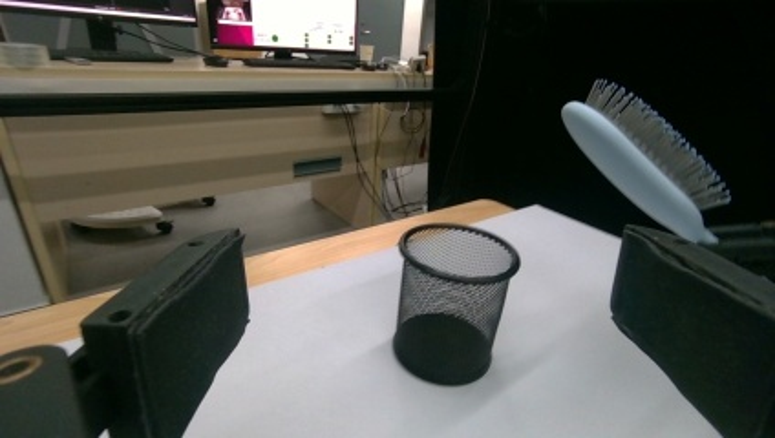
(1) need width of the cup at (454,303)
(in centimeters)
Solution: 7.7 cm
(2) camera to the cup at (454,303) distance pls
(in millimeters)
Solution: 270 mm
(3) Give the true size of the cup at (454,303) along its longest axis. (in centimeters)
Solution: 12.5 cm
